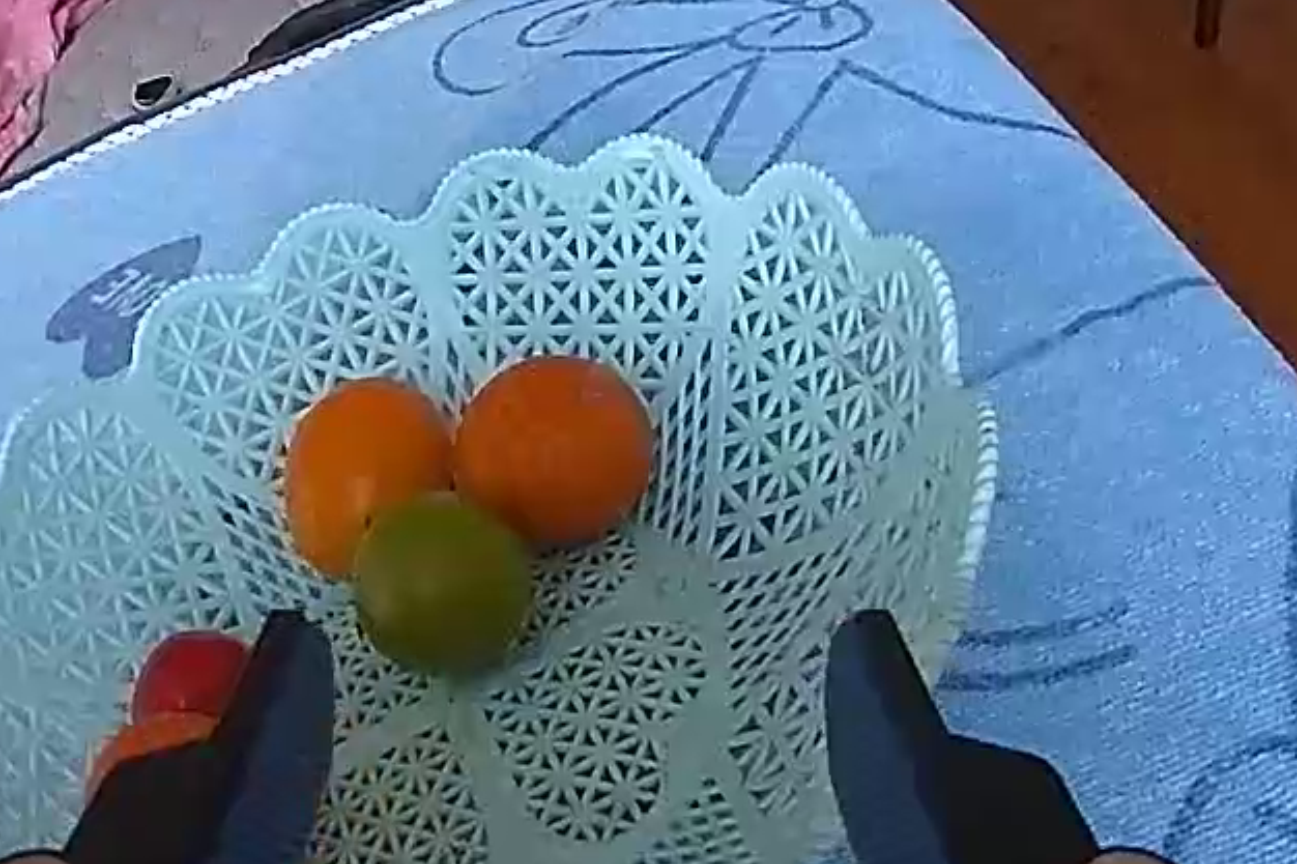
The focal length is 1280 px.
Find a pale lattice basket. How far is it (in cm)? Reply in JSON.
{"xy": [554, 833], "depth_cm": 20.7}
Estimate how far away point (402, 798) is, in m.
0.222
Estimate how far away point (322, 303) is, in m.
0.296
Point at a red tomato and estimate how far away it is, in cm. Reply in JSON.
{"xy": [185, 674], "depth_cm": 23.4}
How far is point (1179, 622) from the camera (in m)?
0.201
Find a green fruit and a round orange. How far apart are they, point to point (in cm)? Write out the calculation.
Green fruit: pixel (438, 572), depth ≈ 22.2 cm
Round orange: pixel (554, 440), depth ≈ 24.4 cm
Offset in the image plane ≈ 3.0 cm
Depth offset = 24.4 - 22.2 = 2.2 cm
Distance = √(offset in the image plane² + depth offset²) = √(3.0² + 2.2²) = 3.7 cm
